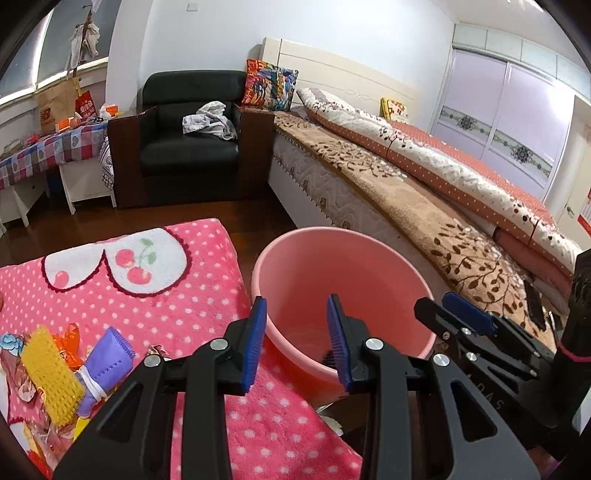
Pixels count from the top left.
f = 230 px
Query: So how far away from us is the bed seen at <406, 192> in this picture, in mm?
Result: 592
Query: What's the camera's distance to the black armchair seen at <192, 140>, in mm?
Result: 1046
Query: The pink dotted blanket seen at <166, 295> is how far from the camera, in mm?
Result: 221
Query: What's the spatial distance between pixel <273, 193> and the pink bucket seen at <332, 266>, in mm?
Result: 1088
